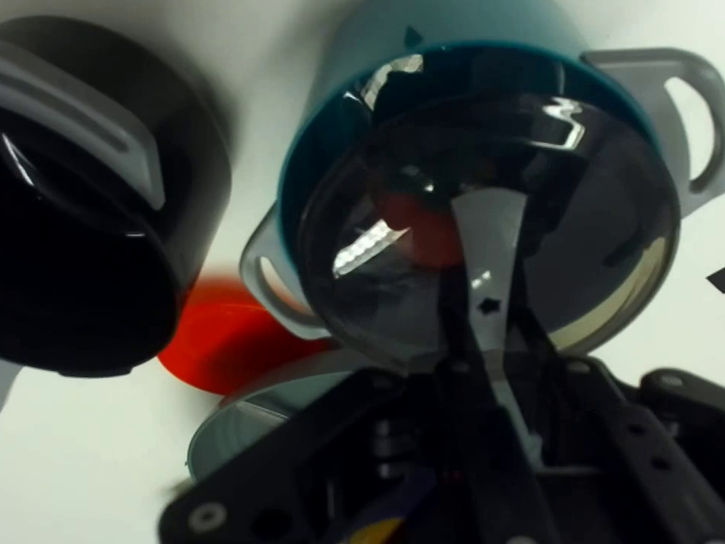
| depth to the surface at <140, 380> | 36.4 cm |
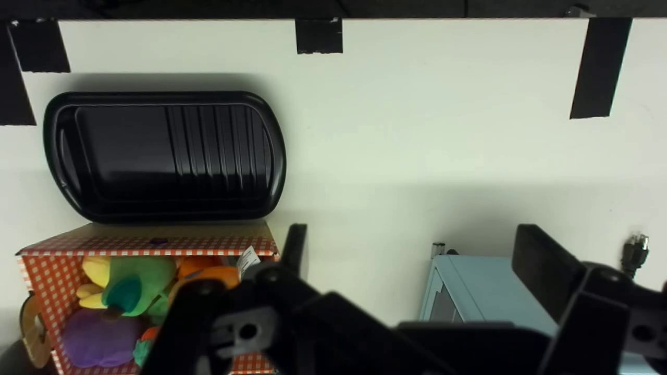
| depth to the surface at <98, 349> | 42.7 cm |
